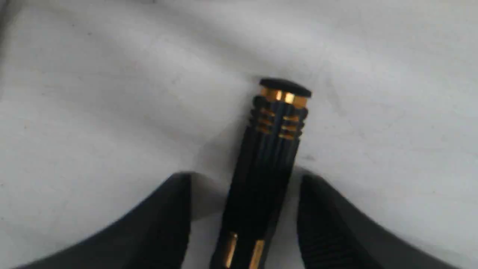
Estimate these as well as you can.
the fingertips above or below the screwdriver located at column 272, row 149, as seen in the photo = Below.
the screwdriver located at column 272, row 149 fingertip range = 26 millimeters.
